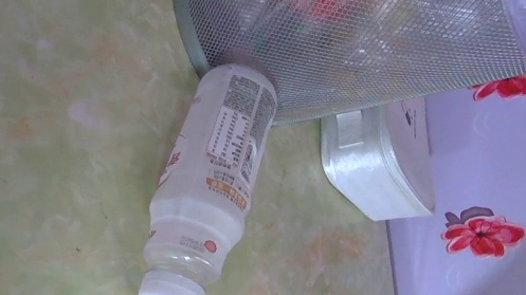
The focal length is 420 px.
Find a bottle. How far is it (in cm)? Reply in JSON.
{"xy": [200, 205], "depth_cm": 26.3}
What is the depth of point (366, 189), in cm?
56.7
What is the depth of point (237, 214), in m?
0.275
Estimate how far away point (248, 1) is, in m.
0.331
